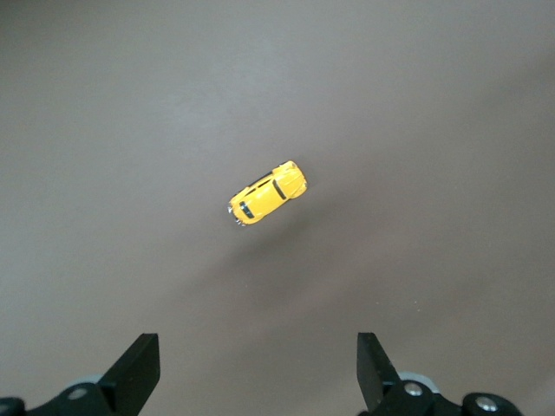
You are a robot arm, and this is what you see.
What's your best estimate of how long the yellow beetle car at x=284, y=184 is? Give it in centimetres.
Answer: Approx. 11 centimeters.
width of the yellow beetle car at x=284, y=184? Give it in centimetres.
Answer: Approx. 4 centimeters.
